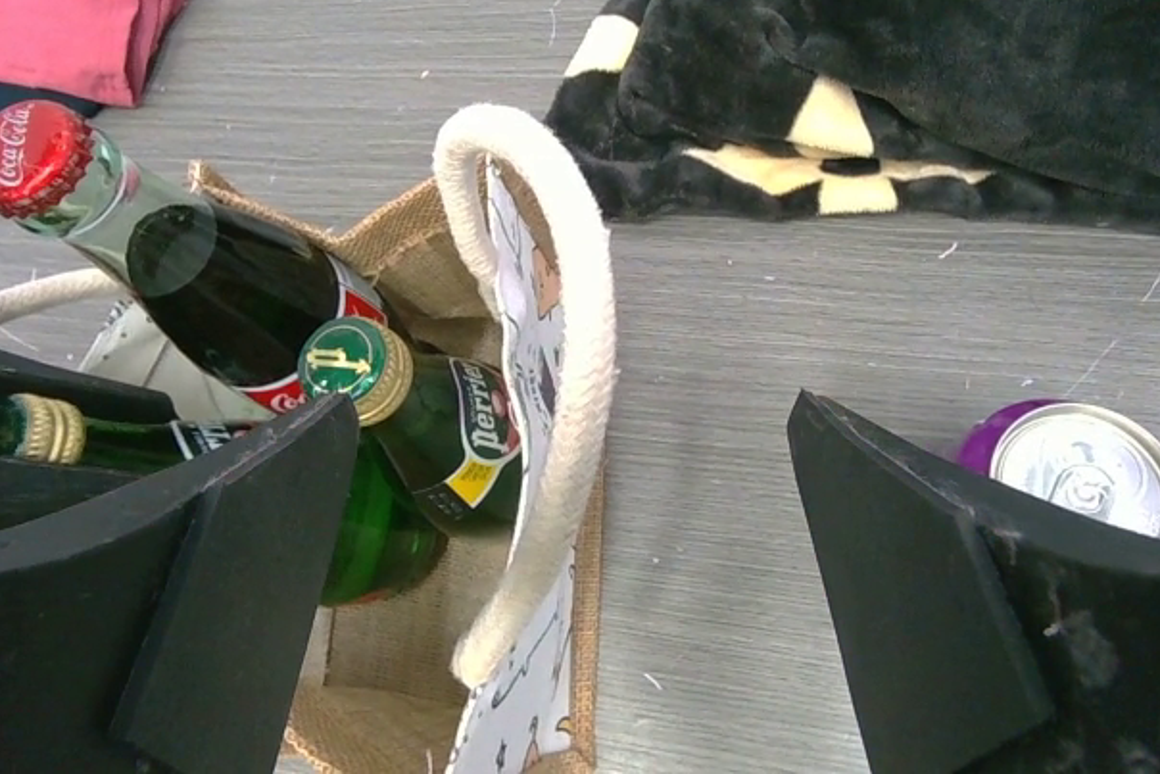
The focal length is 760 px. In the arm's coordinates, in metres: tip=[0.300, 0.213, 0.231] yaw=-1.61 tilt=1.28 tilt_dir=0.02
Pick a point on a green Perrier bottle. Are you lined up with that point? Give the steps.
Green Perrier bottle: at (388, 548)
Where the gripper would land if lowered vertically: (570, 412)
Error right in the picture ≈ -0.098 m
Error up in the picture ≈ -0.010 m
Picture right, in the arm's axes = (cos(yaw), sin(yaw)) = (cos(-1.61), sin(-1.61)) = (-0.039, -0.999)
Picture up, in the arm's axes = (-sin(yaw), cos(yaw)) = (0.999, -0.039)
Move = error right × picture right + error up × picture up = -0.098 × (-0.039, -0.999) + (-0.010) × (0.999, -0.039) = (-0.006, 0.098) m
Target = tip + move = (0.300, 0.213) + (-0.006, 0.098) = (0.294, 0.311) m
Distance to move = √((-0.006)² + 0.098²) = 0.098 m
Lined up (within 0.02 m)? 0.098 ≥ 0.02, so no
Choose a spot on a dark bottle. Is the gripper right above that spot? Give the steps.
Dark bottle: at (435, 410)
Where the gripper would land if lowered vertically: (570, 412)
Error right in the picture ≈ -0.056 m
Error up in the picture ≈ 0.023 m
Picture right, in the arm's axes = (cos(yaw), sin(yaw)) = (cos(-1.61), sin(-1.61)) = (-0.039, -0.999)
Picture up, in the arm's axes = (-sin(yaw), cos(yaw)) = (0.999, -0.039)
Move = error right × picture right + error up × picture up = -0.056 × (-0.039, -0.999) + 0.023 × (0.999, -0.039) = (0.025, 0.055) m
Target = tip + move = (0.300, 0.213) + (0.025, 0.055) = (0.325, 0.268) m
Distance to move = √(0.025² + 0.055²) = 0.060 m
Lined up (within 0.02 m)? 0.060 ≥ 0.02, so no
